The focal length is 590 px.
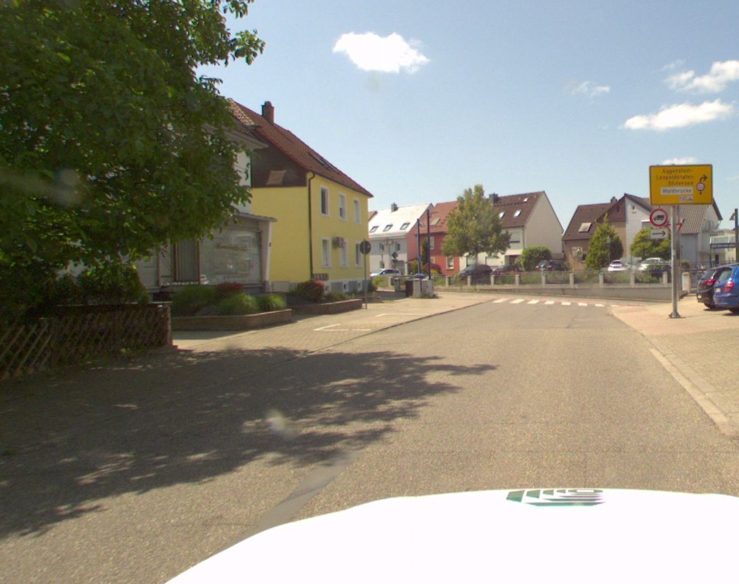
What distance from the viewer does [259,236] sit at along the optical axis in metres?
28.5

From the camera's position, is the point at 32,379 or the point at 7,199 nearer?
the point at 7,199

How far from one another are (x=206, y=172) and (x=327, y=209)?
1046 inches

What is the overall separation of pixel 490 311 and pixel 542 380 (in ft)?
60.4

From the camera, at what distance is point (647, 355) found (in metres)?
9.26

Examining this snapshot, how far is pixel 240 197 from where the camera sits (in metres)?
12.5

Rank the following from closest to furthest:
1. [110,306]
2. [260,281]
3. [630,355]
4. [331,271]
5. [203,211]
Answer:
[630,355] → [203,211] → [110,306] → [260,281] → [331,271]

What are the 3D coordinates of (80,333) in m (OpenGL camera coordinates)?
(-4.80, -0.69, -12.53)

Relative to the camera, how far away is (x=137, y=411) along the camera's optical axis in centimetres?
865

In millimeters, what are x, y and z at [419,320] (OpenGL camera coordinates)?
(1878, -986, -20901)

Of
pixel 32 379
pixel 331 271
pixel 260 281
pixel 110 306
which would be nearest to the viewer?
pixel 32 379

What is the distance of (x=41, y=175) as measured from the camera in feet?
28.5

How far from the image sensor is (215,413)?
25.1 ft

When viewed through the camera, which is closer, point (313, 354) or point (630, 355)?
point (630, 355)

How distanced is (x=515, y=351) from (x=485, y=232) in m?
44.3

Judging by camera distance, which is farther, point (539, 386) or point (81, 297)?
point (81, 297)

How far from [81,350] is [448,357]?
657cm

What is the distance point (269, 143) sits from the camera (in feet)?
115

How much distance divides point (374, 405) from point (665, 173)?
13925 millimetres

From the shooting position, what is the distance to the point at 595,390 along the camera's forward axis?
22.6ft

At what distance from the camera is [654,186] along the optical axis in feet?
54.6

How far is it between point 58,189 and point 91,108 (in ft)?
5.05

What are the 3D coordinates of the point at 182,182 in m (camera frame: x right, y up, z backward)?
(-2.69, 1.69, -10.37)
